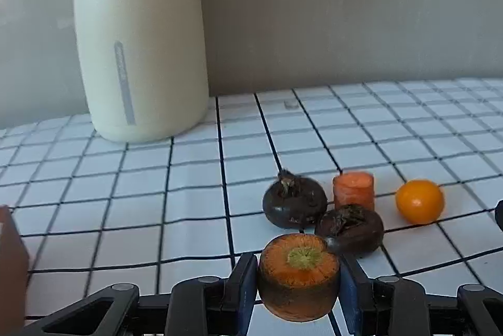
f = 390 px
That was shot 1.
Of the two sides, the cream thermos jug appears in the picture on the left.
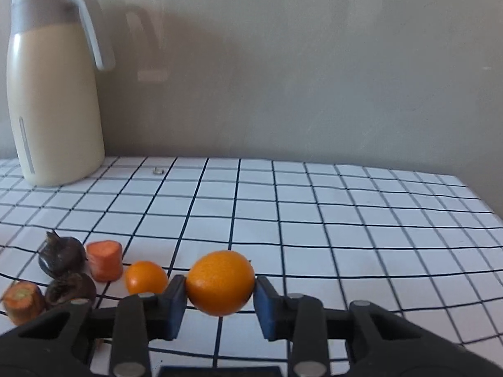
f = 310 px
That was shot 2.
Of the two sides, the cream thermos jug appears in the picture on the left.
